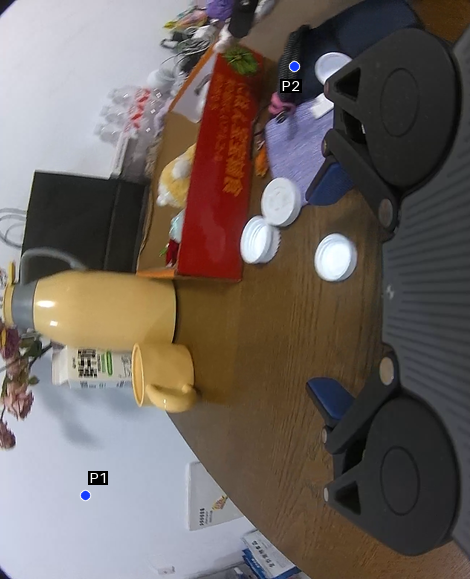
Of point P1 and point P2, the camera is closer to point P2.
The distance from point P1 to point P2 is 1.088 m.
